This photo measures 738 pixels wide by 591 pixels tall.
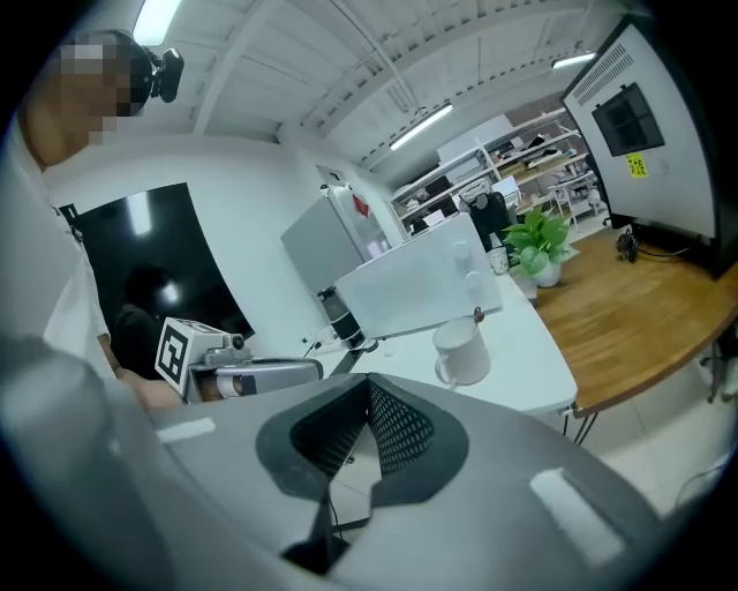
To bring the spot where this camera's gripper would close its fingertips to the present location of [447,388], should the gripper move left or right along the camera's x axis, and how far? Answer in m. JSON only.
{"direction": "right", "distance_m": 0.150}

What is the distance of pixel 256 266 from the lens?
3.342ft

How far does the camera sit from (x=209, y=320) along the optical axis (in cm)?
45.7

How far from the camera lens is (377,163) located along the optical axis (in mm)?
3224

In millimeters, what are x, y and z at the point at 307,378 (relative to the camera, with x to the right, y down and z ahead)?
(-64, 87, 160)

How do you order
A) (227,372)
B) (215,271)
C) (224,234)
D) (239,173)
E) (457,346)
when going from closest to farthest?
(227,372) → (457,346) → (215,271) → (224,234) → (239,173)

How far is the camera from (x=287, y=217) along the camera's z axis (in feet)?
4.314

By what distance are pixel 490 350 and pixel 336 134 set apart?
3099 millimetres

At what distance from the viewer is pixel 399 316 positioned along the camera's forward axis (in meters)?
0.528

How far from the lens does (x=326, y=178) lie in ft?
5.248

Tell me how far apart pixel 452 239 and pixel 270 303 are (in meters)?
1.078

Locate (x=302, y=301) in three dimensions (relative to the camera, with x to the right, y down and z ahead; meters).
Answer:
(-0.491, 0.075, 1.211)

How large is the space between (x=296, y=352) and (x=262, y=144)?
2.017 metres

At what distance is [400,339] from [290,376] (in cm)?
42.9

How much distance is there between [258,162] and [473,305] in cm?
195.0

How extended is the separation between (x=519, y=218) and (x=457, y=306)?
1.915 m

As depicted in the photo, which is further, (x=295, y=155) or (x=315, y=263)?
(x=295, y=155)

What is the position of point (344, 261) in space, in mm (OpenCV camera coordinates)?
(-159, -182, 1039)

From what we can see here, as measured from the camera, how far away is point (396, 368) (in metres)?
0.418

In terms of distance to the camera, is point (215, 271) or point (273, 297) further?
point (273, 297)

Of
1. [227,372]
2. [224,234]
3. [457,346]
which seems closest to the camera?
[227,372]

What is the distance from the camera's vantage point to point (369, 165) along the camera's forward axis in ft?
10.267

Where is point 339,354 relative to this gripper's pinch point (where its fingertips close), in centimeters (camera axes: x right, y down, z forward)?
(-11.3, 19.3, 54.2)

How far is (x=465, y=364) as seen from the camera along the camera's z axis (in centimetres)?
25.2

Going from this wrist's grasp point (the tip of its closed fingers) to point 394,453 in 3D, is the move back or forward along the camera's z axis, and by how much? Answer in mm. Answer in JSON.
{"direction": "back", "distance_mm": 35}

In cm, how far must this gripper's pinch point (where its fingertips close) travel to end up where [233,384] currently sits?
14.0

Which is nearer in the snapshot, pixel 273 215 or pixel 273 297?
pixel 273 297
